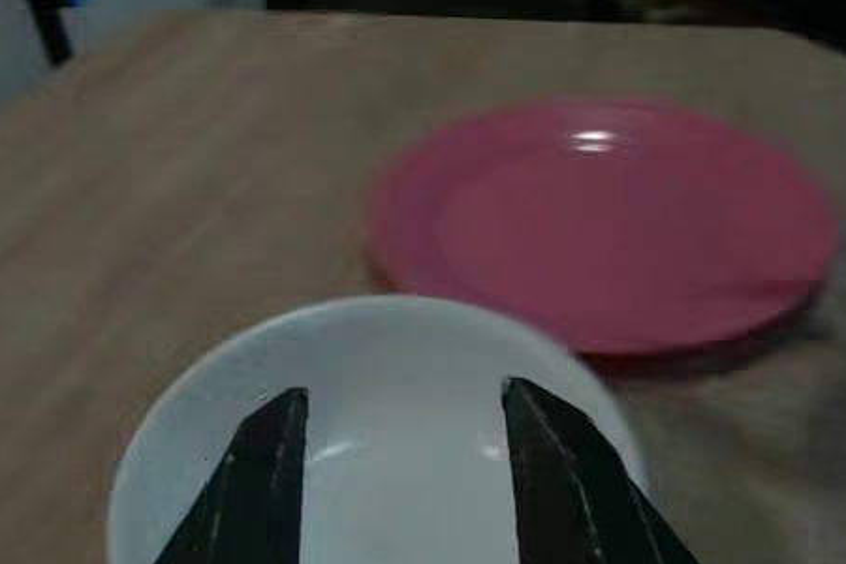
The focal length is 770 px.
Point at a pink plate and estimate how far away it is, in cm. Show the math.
Pixel: (598, 219)
Edge pixels: (369, 229), (837, 229)
Size in pixels = 837 - 369 = 468 px
Physical size: about 19.4 cm
Depth = focal length * physical size / size in pixels = 770 * 19.4 / 468 = 31.9 cm
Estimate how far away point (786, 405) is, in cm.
26.0
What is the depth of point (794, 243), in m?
0.311
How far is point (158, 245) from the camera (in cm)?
39.6
